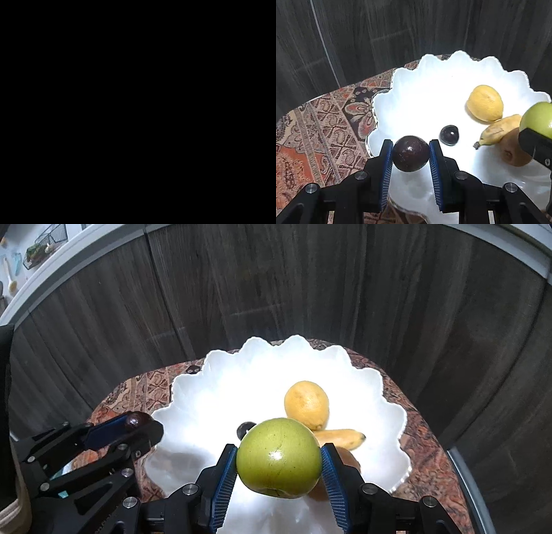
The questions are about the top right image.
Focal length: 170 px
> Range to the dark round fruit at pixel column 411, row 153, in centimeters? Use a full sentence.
The dark round fruit at pixel column 411, row 153 sits 11 centimeters from the camera.
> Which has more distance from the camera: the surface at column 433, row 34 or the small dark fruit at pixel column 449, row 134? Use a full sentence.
From the camera's viewpoint, the farther of the small dark fruit at pixel column 449, row 134 and the surface at column 433, row 34 is the surface at column 433, row 34.
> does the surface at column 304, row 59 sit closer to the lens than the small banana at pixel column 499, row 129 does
No
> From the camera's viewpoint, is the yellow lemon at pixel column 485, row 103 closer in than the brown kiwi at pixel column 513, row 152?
No
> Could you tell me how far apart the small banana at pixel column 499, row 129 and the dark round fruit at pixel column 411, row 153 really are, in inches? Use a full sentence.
The distance from the small banana at pixel column 499, row 129 to the dark round fruit at pixel column 411, row 153 is 7 inches.
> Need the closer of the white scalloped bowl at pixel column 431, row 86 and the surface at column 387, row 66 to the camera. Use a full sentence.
Of the white scalloped bowl at pixel column 431, row 86 and the surface at column 387, row 66, the shallower in depth is the white scalloped bowl at pixel column 431, row 86.
